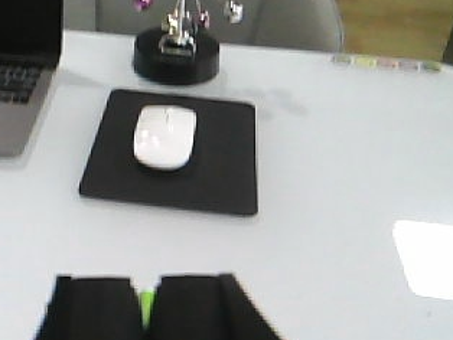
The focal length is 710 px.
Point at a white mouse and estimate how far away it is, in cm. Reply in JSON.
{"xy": [165, 128], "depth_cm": 70.1}
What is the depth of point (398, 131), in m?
0.77
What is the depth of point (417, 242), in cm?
62.1
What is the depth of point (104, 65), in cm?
85.8
